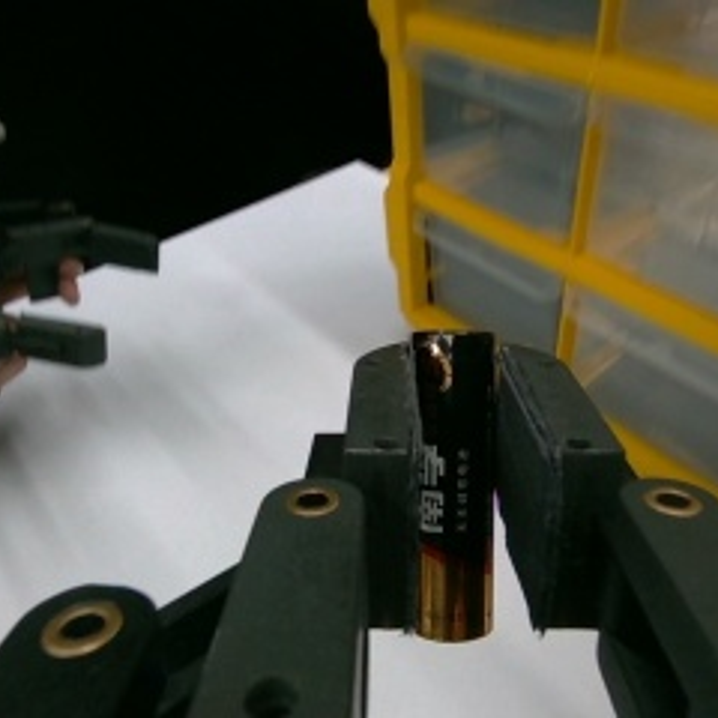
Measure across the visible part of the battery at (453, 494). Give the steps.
True size ~ 4.7 cm
Edge pixels: (453, 333), (453, 641)
Size in pixels = 641 - 333 = 308 px
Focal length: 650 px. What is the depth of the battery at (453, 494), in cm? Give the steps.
Depth = focal length * true size / size in pixels = 650 * 4.7 / 308 = 9.9 cm
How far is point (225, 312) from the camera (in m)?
0.516
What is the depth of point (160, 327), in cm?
50.6
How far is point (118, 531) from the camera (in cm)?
36.2
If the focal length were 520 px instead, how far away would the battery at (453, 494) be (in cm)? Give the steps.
Depth = focal length * true size / size in pixels = 520 * 4.7 / 308 = 7.9 cm
